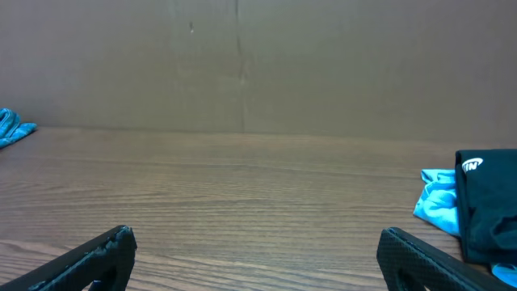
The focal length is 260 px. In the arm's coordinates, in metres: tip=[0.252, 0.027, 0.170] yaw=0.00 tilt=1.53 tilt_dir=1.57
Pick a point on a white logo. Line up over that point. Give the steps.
White logo: pixel (471, 164)
Where the gripper would land: below the picture
Gap right in the picture: about 0.288 m
Gap up in the picture: about 0.234 m
Picture right, in the arm's axes = (cos(yaw), sin(yaw)) = (cos(0.00), sin(0.00)) = (1.000, 0.000)
Picture up, in the arm's axes = (-sin(yaw), cos(yaw)) = (0.000, 1.000)
Move = gap right * picture right + gap up * picture up = 0.288 * (1.000, 0.000) + 0.234 * (0.000, 1.000) = (0.288, 0.234) m
New position = tip + move = (0.252, 0.027) + (0.288, 0.234) = (0.540, 0.261) m
Distance to move = sqrt(0.288^2 + 0.234^2) = 0.371 m
Lined up before the move (within 0.02 m)? 0.371 >= 0.02, so no
